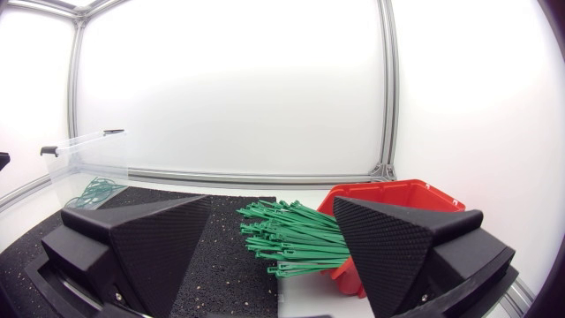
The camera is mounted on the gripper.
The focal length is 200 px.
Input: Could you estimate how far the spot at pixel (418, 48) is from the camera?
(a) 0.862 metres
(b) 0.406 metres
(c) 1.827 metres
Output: (b)
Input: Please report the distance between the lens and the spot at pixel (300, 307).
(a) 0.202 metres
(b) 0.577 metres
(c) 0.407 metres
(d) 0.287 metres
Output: (a)
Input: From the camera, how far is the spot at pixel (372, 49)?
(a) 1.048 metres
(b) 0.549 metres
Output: (b)
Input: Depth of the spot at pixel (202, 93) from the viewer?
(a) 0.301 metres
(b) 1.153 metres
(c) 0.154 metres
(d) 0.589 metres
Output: (d)
